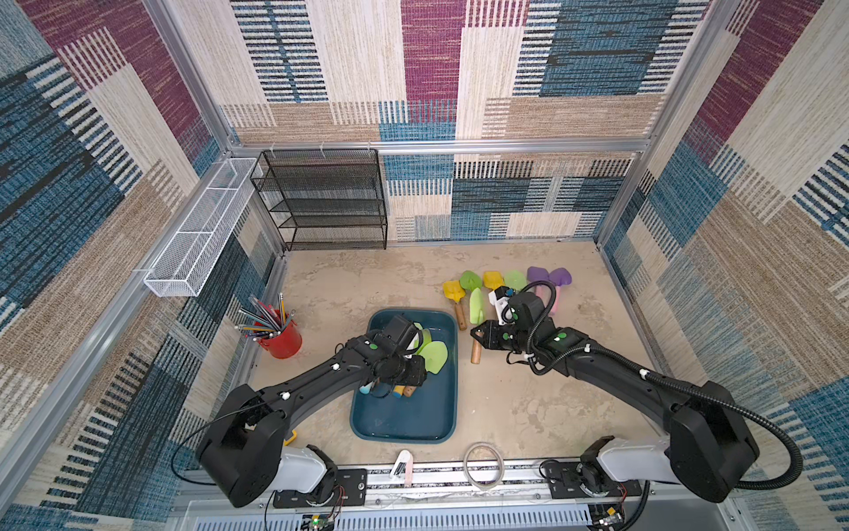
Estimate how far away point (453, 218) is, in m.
1.200
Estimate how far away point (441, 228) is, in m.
1.230
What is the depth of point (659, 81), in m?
0.850
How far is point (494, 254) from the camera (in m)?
1.204
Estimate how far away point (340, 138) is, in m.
0.951
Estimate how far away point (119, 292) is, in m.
0.611
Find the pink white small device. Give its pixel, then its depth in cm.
(402, 471), 75.8 cm
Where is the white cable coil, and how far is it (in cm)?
(482, 488), 74.6 cm
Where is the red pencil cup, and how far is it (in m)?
(288, 343), 0.973 m
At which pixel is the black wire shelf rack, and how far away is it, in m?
(314, 198), 1.110 m
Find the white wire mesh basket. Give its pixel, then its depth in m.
(184, 266), 0.718 m
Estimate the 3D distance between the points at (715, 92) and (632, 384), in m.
0.728
